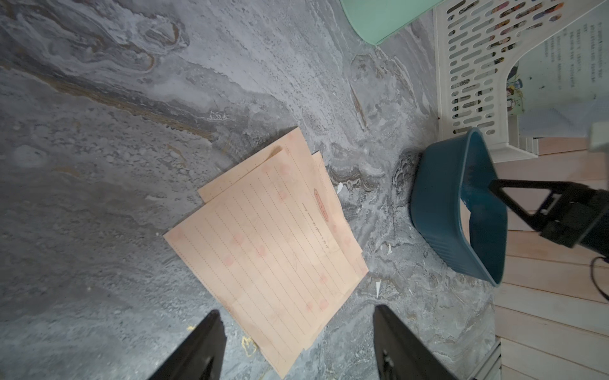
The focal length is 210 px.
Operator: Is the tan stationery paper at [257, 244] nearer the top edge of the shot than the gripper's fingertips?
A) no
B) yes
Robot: B
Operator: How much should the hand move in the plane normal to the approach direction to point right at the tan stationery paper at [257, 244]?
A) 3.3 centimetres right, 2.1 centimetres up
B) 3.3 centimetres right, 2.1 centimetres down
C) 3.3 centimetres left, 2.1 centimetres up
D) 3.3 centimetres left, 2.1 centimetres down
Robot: D
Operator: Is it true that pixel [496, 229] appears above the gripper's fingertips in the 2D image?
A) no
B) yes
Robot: B
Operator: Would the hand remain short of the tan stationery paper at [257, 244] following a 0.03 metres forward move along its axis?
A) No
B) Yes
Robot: B
